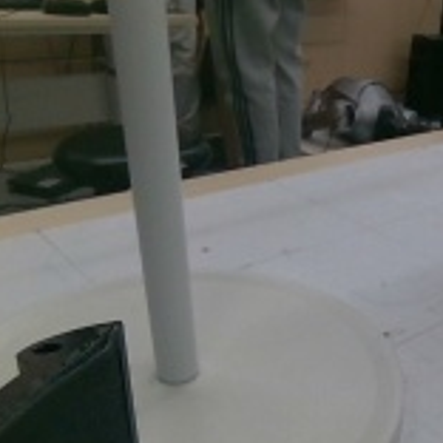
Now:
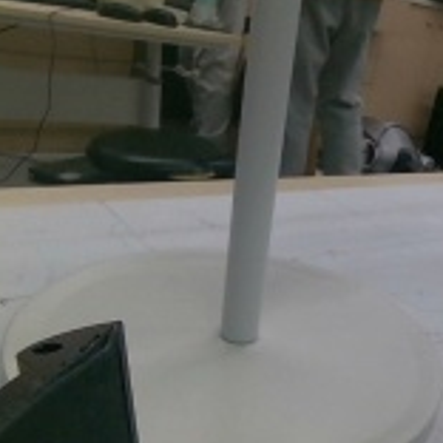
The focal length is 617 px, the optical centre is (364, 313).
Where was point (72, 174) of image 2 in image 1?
[50, 181]
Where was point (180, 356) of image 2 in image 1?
hidden
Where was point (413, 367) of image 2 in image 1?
[370, 382]
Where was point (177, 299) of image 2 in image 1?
hidden
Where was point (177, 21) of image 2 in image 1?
hidden
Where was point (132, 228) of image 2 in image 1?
[71, 257]
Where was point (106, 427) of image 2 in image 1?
on the gripper
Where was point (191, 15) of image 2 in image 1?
out of view
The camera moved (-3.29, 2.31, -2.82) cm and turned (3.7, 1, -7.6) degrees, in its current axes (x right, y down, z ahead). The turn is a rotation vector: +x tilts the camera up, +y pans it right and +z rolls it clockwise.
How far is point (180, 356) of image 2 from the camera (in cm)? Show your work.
In image 1: hidden, so can't triangulate
Depth by eye: about 28.7 cm
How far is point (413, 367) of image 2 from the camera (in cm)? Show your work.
In image 1: (370, 382)
Lens distortion: small
With the camera's turn undone = (370, 382) rotated by (-3.7, -1, 7.6) degrees = (347, 422)
Parallax in x = 347 - 413 = -66 px
Pixels from centre = 347 - 364 = -17 px
Depth = (focal length * move right - pixels from centre * move ahead) / parallax = (617 * (-3.29) - (-17) * (-2.82)) / (-66) = (-2029.93 - 47.94) / (-66) = -2077.87 / (-66) = 31.5 cm
